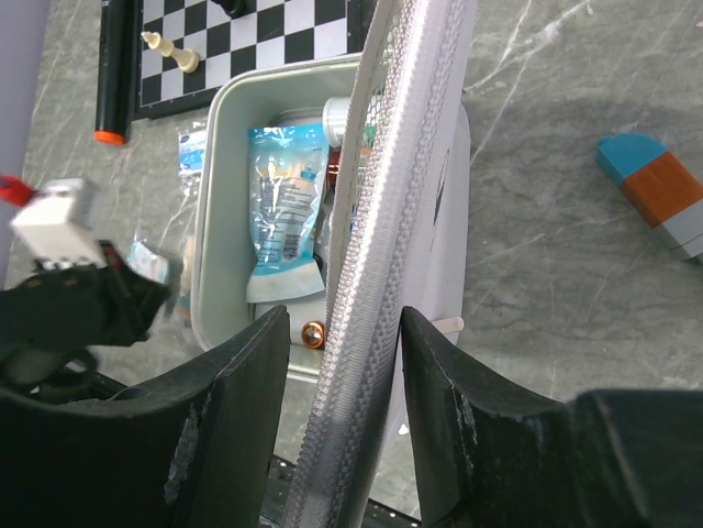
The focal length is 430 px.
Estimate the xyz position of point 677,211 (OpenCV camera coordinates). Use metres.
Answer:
(0.211, -0.033, 0.284)

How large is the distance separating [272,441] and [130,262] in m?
0.503

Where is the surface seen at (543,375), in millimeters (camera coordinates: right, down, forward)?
(146, 91, 342)

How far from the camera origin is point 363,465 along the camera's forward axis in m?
0.115

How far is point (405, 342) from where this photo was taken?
0.419 feet

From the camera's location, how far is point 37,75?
2.282 ft

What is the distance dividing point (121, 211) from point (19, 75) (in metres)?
0.341

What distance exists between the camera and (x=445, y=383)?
0.081m

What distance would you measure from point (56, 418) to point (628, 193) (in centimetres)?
35.6

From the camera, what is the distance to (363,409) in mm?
112

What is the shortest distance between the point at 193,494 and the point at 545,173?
1.147 ft

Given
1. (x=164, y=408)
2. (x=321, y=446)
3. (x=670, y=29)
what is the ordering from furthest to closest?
(x=670, y=29) > (x=321, y=446) > (x=164, y=408)

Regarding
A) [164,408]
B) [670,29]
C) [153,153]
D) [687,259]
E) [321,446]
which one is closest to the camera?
[164,408]

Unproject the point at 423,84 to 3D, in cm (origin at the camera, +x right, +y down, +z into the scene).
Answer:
(1.7, -4.8, 11.7)

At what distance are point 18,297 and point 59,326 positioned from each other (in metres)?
0.028

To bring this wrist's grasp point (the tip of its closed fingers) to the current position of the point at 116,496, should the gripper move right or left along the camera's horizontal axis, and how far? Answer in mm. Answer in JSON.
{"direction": "left", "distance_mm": 24}

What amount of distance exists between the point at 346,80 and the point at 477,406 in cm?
34.6

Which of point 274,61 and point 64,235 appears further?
point 274,61

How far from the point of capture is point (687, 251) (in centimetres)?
28.2

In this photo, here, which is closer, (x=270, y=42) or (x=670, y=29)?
(x=670, y=29)

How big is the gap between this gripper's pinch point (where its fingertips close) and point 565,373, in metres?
0.259

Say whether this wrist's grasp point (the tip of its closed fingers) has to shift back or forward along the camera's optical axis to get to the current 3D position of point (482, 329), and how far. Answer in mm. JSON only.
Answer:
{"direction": "forward", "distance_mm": 214}

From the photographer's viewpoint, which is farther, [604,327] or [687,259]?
[604,327]

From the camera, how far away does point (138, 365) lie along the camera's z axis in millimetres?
536

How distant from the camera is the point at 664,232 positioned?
29.5cm

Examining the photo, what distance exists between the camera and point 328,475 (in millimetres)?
110

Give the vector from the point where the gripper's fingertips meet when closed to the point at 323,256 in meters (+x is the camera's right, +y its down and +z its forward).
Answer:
(-0.029, -0.023, 0.264)
